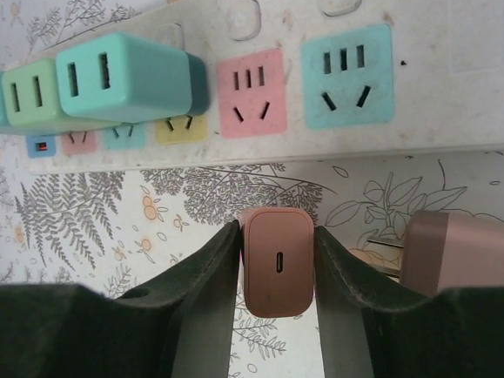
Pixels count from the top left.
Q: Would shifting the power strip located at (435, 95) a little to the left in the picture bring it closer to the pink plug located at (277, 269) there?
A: Yes
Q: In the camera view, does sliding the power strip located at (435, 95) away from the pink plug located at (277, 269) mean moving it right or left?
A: Right
